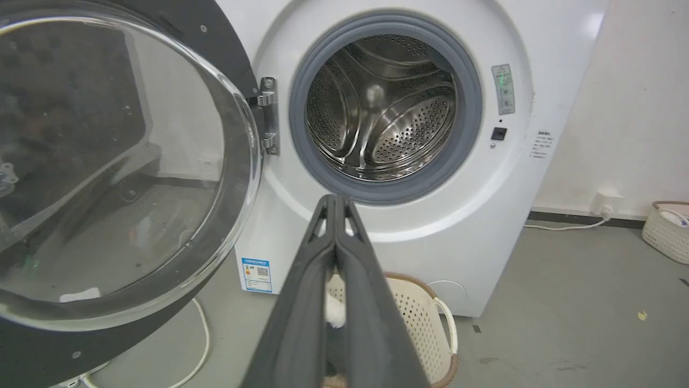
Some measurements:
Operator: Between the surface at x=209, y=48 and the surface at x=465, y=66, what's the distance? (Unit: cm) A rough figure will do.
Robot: 37 cm
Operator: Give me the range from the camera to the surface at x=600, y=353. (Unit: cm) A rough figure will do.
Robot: 59 cm
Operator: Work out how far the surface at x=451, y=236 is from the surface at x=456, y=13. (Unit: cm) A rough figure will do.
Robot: 40 cm
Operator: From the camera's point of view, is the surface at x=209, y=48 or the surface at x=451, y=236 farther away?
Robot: the surface at x=451, y=236
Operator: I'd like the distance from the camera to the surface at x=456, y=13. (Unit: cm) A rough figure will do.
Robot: 38 cm
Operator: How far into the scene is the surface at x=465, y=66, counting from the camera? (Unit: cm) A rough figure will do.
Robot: 41 cm
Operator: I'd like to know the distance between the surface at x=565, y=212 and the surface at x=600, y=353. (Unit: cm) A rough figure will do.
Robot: 63 cm
